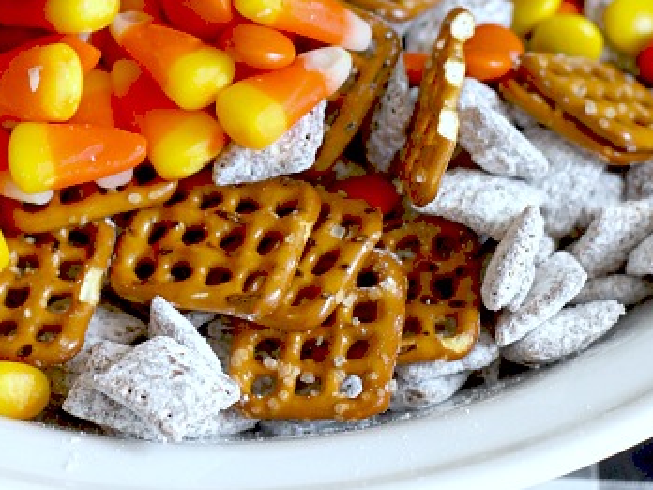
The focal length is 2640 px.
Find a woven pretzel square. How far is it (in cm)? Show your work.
Location: (218, 248)
Endpoints: (111, 275), (316, 218)
Apparent span = √((316 - 111)² + (275 - 218)²) = 213 px
Real span ≈ 2.9 cm
Distance = focal length × real span / apparent span = 2640 × 2.9 / 213 = 35.9 cm
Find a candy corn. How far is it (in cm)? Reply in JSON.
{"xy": [297, 6], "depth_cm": 37.1}
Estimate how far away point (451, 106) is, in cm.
36.4
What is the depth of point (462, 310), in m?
0.363
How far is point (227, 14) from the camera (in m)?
0.372
